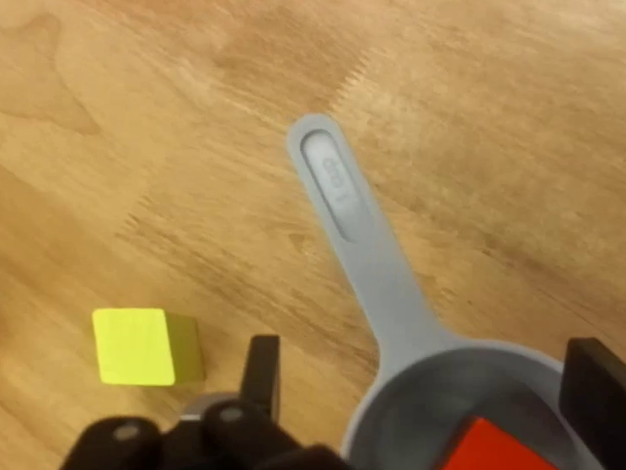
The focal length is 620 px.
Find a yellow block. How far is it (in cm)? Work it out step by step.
Location: (136, 348)
Edge pixels: (96, 347), (200, 347)
Apparent span = 200 - 96 = 104 px
Real span ≈ 4.1 cm
Distance from the camera = focal length · real span / apparent span = 620 · 4.1 / 104 = 24.4 cm
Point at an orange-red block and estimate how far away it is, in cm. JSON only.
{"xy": [494, 467], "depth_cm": 20.3}
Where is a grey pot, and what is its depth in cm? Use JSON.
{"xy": [410, 421], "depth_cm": 23.7}
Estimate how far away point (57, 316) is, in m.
0.269
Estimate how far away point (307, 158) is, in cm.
20.3
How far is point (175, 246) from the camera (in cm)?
26.4
